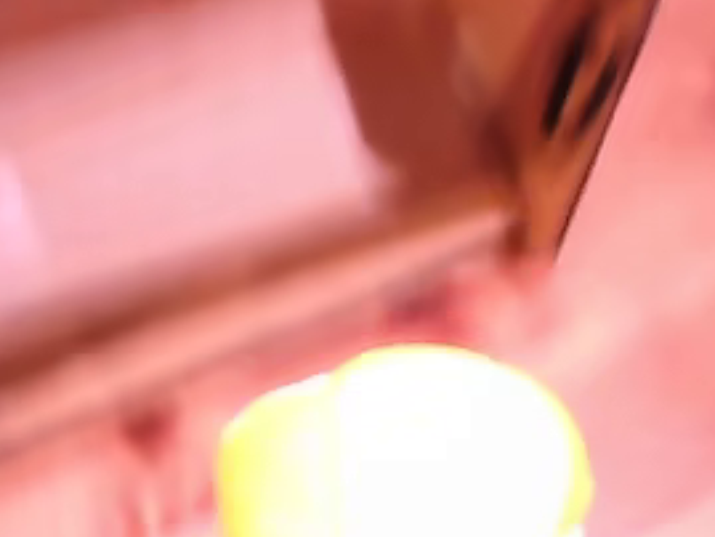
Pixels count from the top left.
does point <655, 283> sit closer to the lens than point <171, 517> does

no

Do you think point <647, 168> or point <336, 346> is closer to the camera? Reply in plain English.

Looks like point <336, 346>.

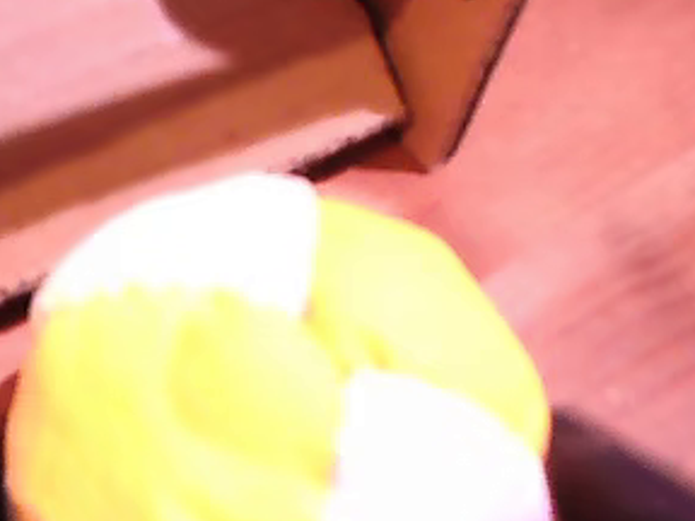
does the footbag seen at <271, 461> sit closer to the lens than point <10, 256> does

yes

Do you think point <377, 372> or point <368, 51> is closer to the camera? Reply in plain English.

Looks like point <377, 372>.

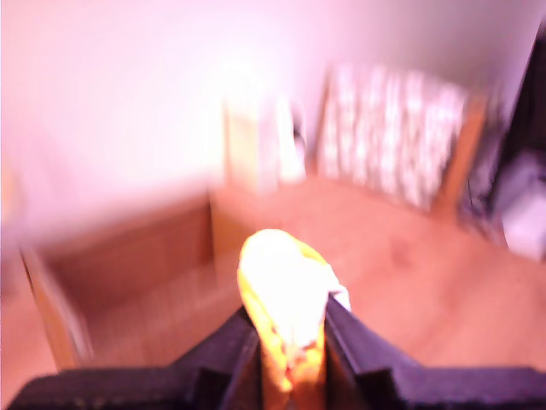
does point <178, 47> sit closer to the lens than the footbag seen at <286, 299> does

no

Do you think point <285, 282> or point <129, 125> is closer to the camera? Reply in plain English.

Looks like point <285, 282>.

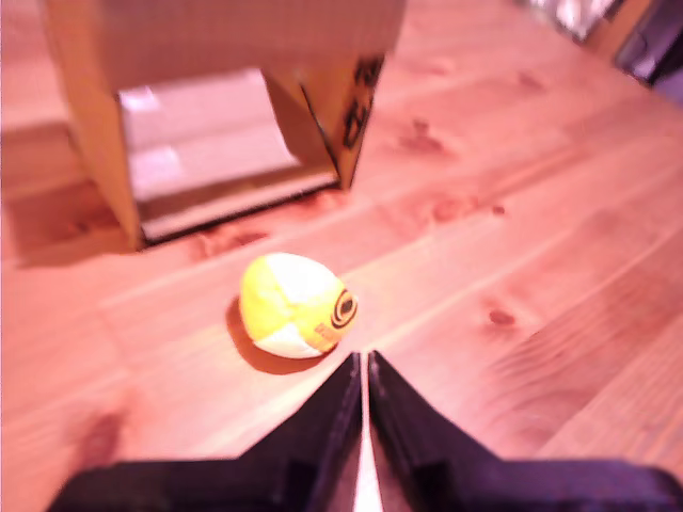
does the tower seen at <212, 108> sit closer to the lens than the footbag seen at <295, 305> does

no

Do you think point <351, 250> or point <40, 254> is closer to the camera? Reply in plain English.

Looks like point <40, 254>.

